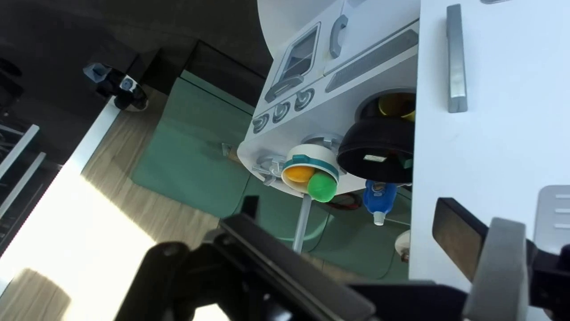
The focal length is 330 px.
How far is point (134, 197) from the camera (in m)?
2.184
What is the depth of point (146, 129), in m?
2.426
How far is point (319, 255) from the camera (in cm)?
250.4
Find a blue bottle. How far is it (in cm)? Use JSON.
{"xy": [379, 196], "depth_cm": 73.2}
